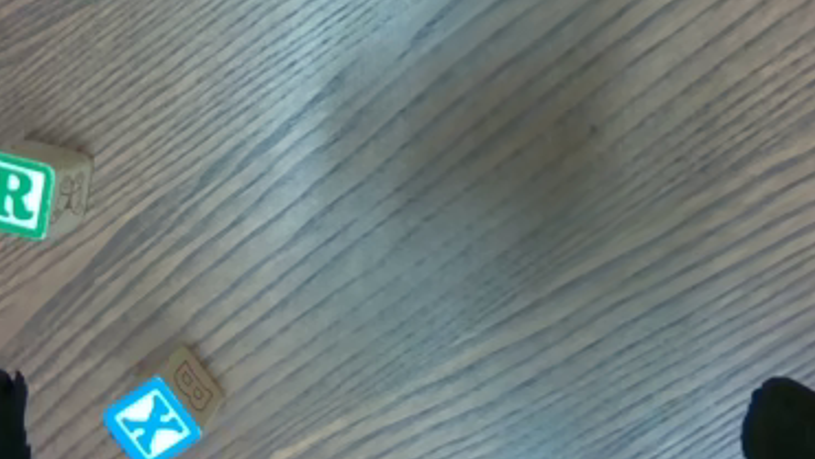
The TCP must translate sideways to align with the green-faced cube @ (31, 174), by 5.6in left.
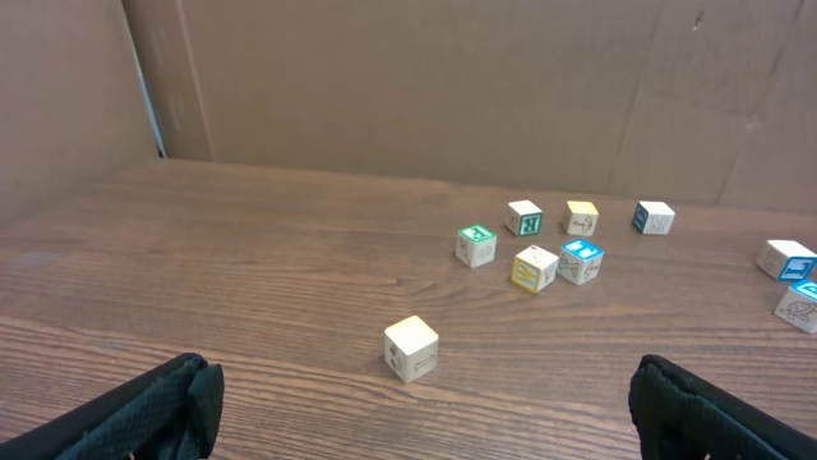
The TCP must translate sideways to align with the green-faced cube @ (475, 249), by 2.6in right.
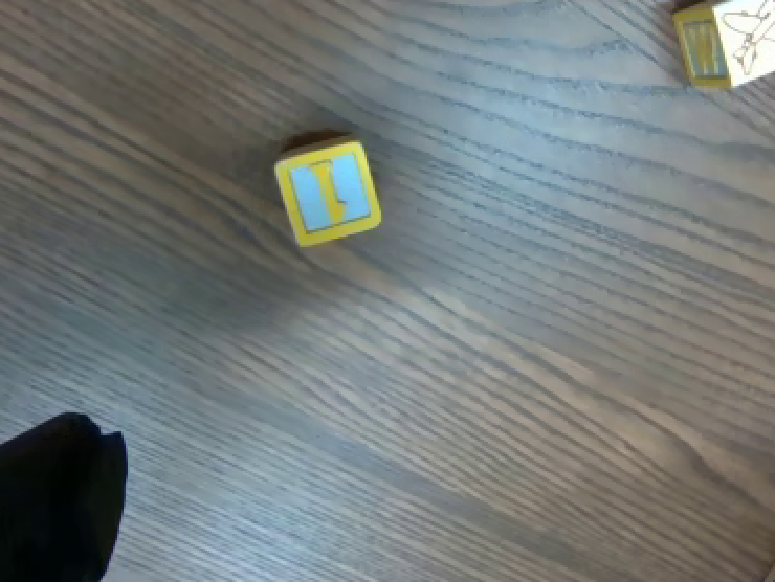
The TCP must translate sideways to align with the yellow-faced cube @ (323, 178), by 1.5in left.
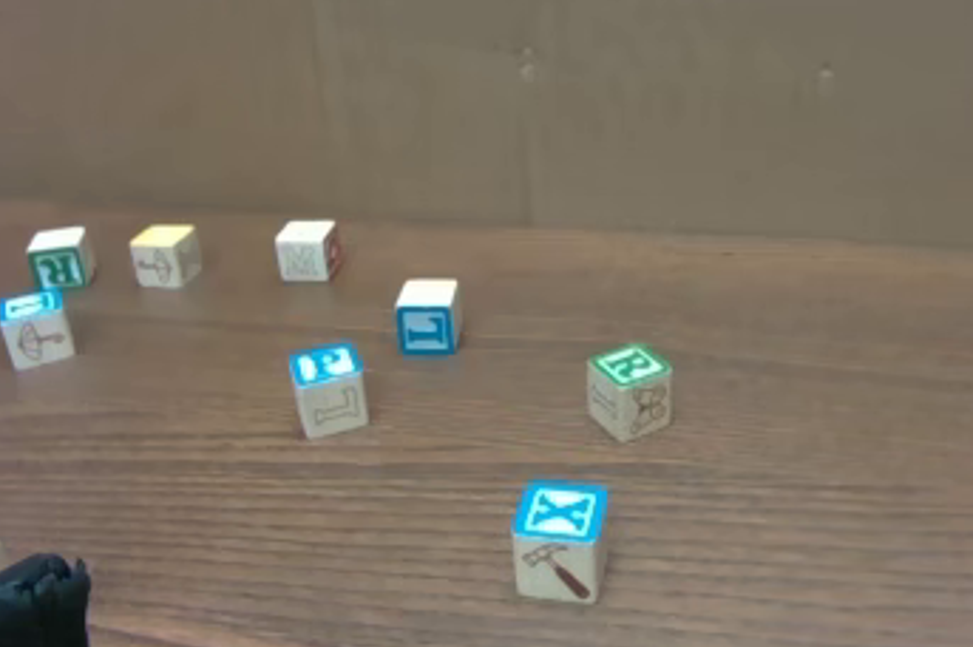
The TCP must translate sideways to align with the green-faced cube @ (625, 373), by 0.8in right.
